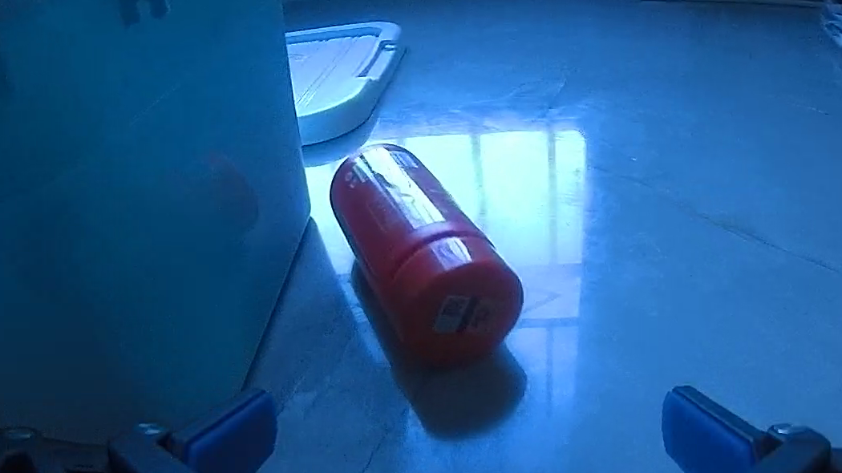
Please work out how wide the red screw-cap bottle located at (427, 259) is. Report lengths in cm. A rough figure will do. 5
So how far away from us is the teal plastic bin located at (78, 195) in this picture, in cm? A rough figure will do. 12
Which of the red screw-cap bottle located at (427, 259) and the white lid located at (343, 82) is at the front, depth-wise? red screw-cap bottle
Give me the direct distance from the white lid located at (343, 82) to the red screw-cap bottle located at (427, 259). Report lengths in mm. 276
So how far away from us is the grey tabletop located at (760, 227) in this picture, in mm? 280
